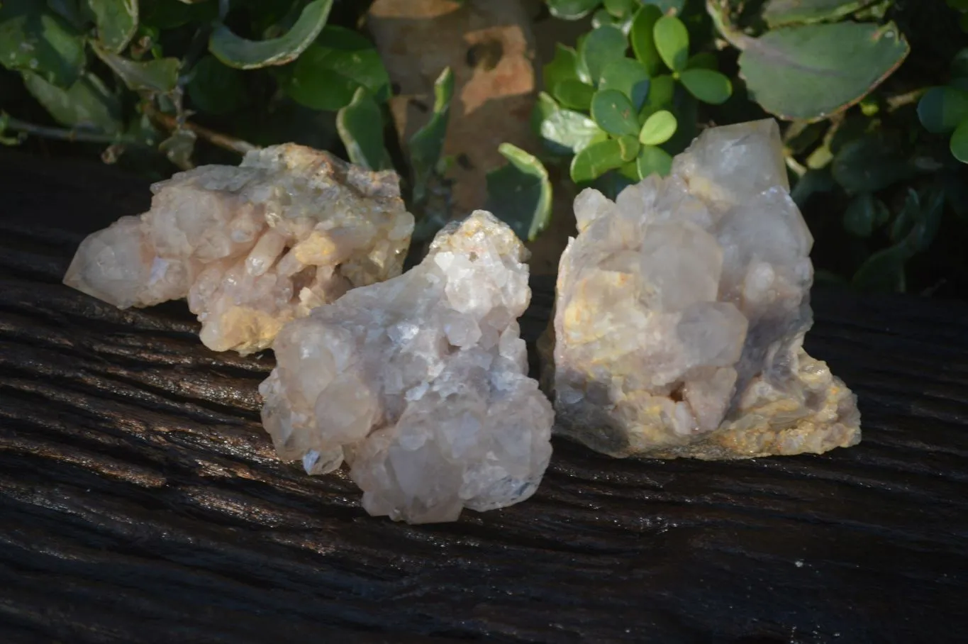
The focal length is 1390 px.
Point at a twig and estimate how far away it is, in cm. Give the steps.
Position in the image: (199, 132)
Edge pixels: (145, 111), (257, 149)
Size in the image = √((257 - 145)² + (149 - 111)²) = 118 px
Actual size ≈ 3.7 cm
Distance from the camera = focal length × actual size / size in the image = 1390 × 3.7 / 118 = 43.6 cm
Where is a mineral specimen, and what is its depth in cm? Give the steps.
Position in the image: (249, 242)
Edge pixels: (64, 277), (406, 213)
Size in the image = √((406 - 64)² + (277 - 213)²) = 348 px
Actual size ≈ 9.0 cm
Distance from the camera = focal length × actual size / size in the image = 1390 × 9.0 / 348 = 35.9 cm
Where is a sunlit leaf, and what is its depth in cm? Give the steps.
Position in the image: (432, 135)
Edge pixels: (414, 199), (449, 68)
Size in the image = √((449 - 414)² + (199 - 68)²) = 136 px
Actual size ≈ 4.0 cm
Distance from the camera = focal length × actual size / size in the image = 1390 × 4.0 / 136 = 40.9 cm
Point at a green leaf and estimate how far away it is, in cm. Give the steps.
Position in the image: (819, 66)
Edge pixels: (747, 81), (908, 48)
Size in the image = √((908 - 747)² + (81 - 48)²) = 164 px
Actual size ≈ 4.6 cm
Distance from the camera = focal length × actual size / size in the image = 1390 × 4.6 / 164 = 39.0 cm
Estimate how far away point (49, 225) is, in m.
0.393
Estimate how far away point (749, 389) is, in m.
0.330
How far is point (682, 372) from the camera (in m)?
0.321
